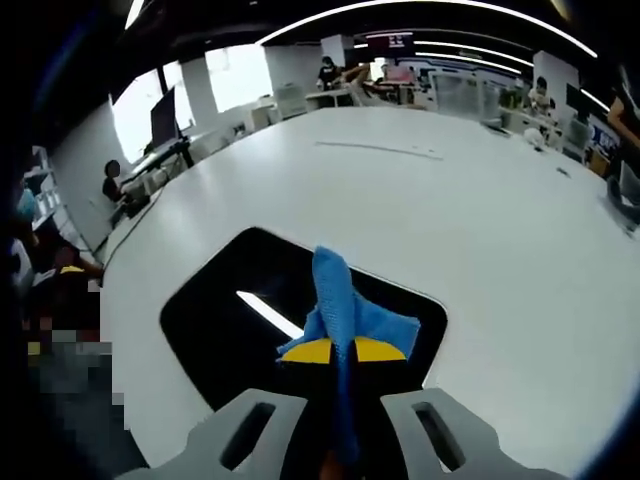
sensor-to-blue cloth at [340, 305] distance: 11.8 cm
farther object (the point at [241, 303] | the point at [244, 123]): the point at [244, 123]
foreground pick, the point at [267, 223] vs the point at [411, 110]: the point at [267, 223]
